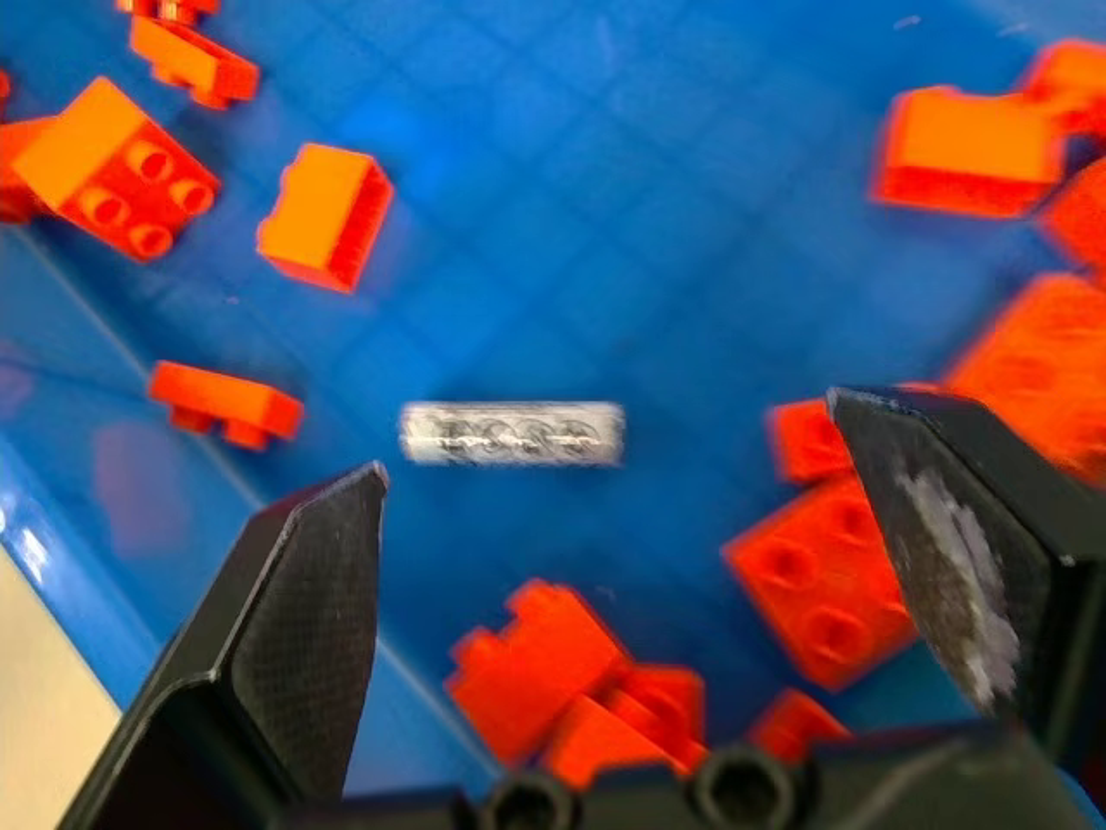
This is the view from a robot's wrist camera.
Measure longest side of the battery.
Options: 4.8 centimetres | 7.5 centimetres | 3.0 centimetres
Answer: 4.8 centimetres
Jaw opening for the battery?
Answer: 1.4 centimetres
